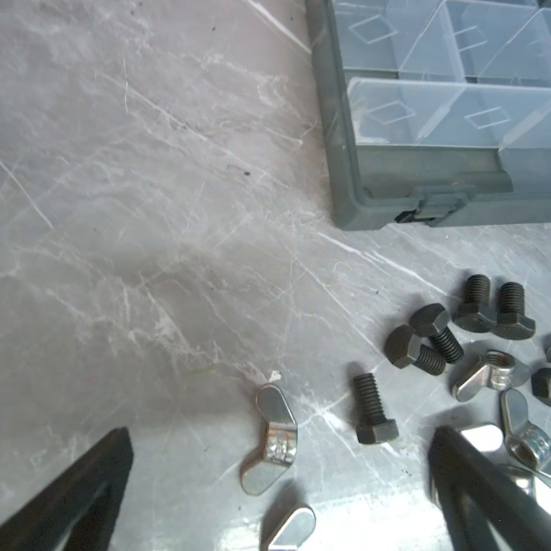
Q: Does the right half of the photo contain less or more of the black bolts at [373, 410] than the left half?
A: more
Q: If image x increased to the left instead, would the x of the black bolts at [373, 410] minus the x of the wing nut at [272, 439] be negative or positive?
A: negative
